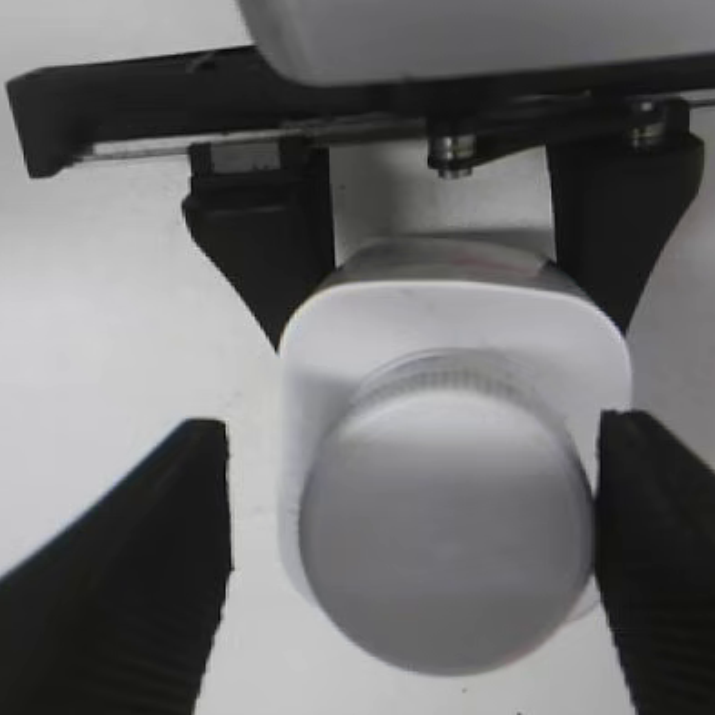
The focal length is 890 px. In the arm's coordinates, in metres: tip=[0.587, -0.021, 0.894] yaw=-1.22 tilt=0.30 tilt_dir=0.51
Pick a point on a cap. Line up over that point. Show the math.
Cap: at (444, 513)
Spot straight below the gripper: (414, 483)
Offset right in the picture ≈ 0.004 m
Offset up in the picture ≈ 0.000 m
Picture right, in the arm's axes = (cos(yaw), sin(yaw)) = (cos(-1.22), sin(-1.22)) = (0.344, -0.939)
Picture up, in the arm's axes = (-sin(yaw), cos(yaw)) = (0.939, 0.344)
Move = offset right * picture right + offset up * picture up = 0.004 * (0.344, -0.939) + 0.000 * (0.939, 0.344) = (0.001, -0.004) m
Goal = tip + move = (0.587, -0.021) + (0.001, -0.004) = (0.588, -0.025) m
Distance to move = sqrt(0.001^2 + (-0.004)^2) = 0.004 m
Lined up already (within 0.02 m)? 0.004 < 0.02, so yes
